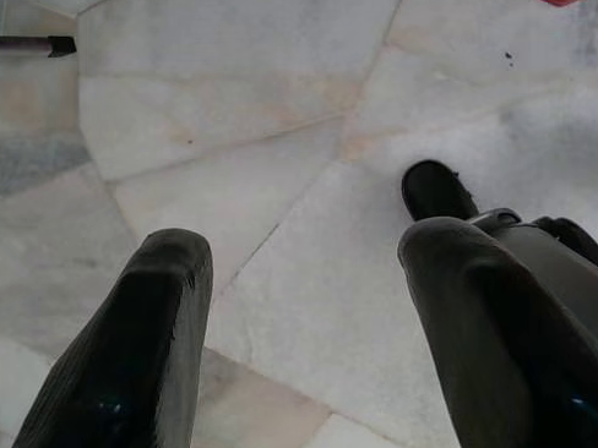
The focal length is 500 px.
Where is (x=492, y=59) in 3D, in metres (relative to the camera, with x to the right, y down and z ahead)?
(0.231, -0.197, 0.605)

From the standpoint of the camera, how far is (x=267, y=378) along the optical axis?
70.2 cm

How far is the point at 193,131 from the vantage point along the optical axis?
66.8 centimetres

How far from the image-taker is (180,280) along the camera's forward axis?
73 millimetres

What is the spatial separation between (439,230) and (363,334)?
1.949ft

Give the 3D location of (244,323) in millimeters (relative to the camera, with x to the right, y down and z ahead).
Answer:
(-76, 139, 695)

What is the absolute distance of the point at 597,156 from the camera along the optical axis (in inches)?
23.81

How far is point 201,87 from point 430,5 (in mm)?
304

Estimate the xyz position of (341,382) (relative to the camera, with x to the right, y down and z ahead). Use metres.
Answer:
(0.057, 0.216, 0.685)

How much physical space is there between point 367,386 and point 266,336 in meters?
0.151

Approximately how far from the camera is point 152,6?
0.653 m

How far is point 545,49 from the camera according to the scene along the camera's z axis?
0.596 meters

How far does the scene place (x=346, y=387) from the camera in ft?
2.245

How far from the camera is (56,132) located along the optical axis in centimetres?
70.1

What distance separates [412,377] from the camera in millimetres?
667

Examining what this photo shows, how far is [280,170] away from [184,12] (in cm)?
24.3

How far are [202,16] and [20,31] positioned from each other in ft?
0.900

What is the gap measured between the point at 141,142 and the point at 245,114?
0.504 ft
